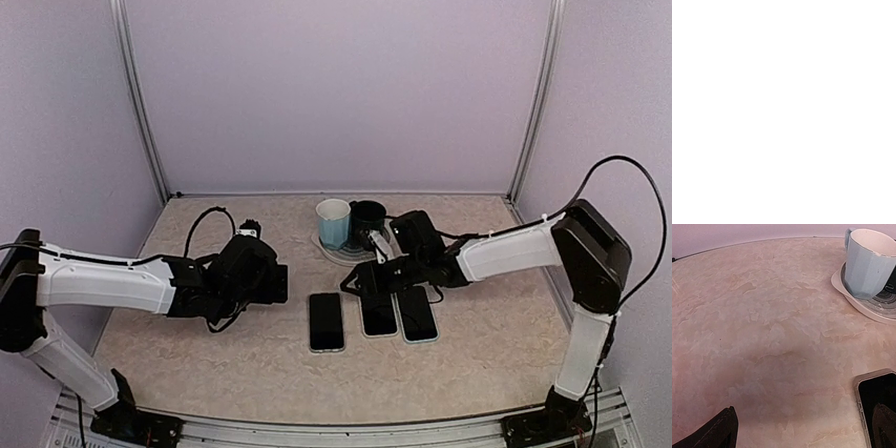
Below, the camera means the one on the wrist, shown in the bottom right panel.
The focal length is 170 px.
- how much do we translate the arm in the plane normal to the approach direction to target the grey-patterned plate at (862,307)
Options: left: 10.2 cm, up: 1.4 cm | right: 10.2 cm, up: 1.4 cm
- right: 10.2 cm, up: 1.4 cm
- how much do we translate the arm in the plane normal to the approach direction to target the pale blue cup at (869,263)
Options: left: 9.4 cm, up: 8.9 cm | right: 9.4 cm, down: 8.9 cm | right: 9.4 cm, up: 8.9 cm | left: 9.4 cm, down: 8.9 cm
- right: 9.4 cm, up: 8.9 cm
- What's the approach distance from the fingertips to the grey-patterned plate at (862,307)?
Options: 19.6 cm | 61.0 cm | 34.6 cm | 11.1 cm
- 19.6 cm
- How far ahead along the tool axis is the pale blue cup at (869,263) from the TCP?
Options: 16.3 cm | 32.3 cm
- 16.3 cm
